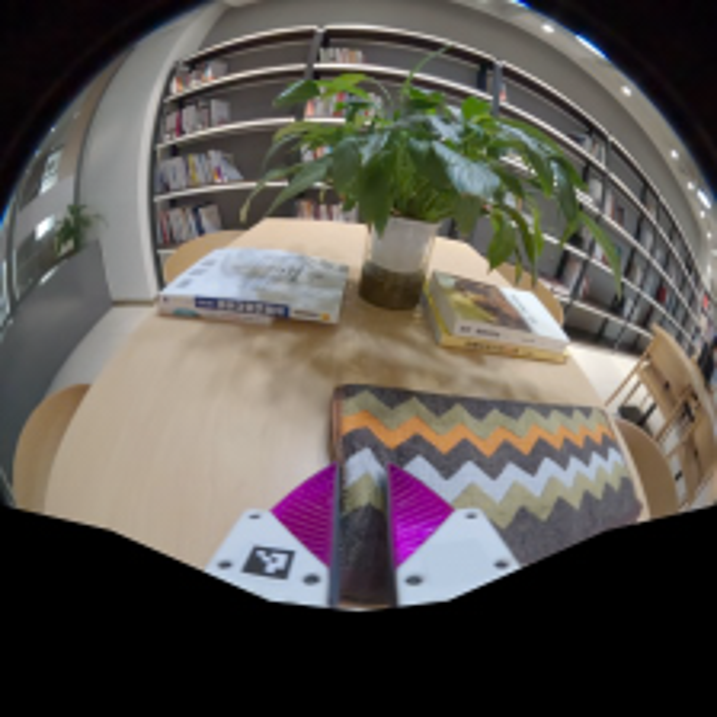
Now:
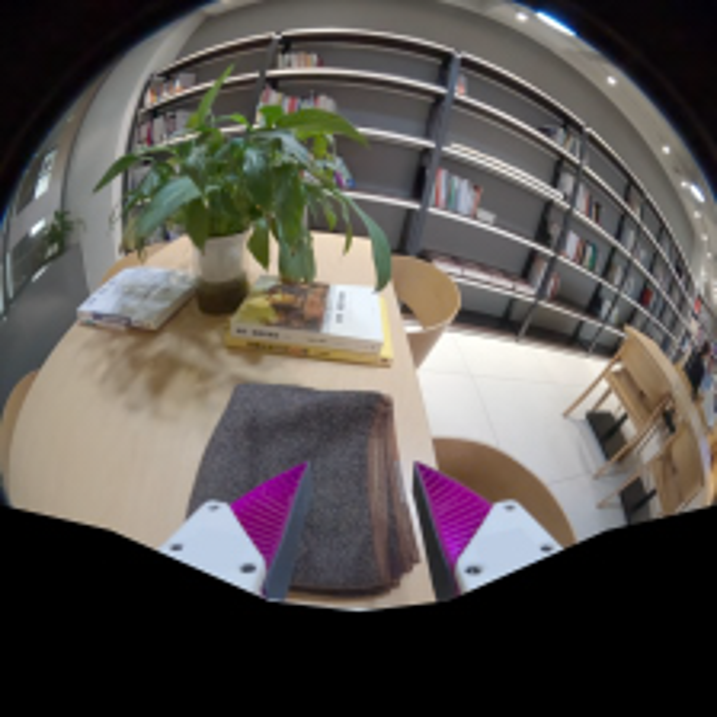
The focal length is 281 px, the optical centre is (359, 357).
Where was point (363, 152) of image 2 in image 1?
hidden
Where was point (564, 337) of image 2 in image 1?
[591, 335]
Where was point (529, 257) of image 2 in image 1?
[562, 259]
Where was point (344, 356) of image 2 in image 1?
[542, 355]
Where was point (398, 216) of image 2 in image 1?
hidden
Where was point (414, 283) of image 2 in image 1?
hidden
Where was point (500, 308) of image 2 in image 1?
hidden
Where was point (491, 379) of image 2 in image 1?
hidden
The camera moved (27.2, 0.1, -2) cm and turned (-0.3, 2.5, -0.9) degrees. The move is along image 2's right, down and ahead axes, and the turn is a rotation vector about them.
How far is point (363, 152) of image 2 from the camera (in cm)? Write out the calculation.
Match in image 1: hidden, so can't triangulate
Depth ~ 146.0 cm
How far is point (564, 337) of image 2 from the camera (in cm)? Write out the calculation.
Match in image 1: (591, 335)
Lens distortion: too large to triangulate
Depth ~ 227.5 cm
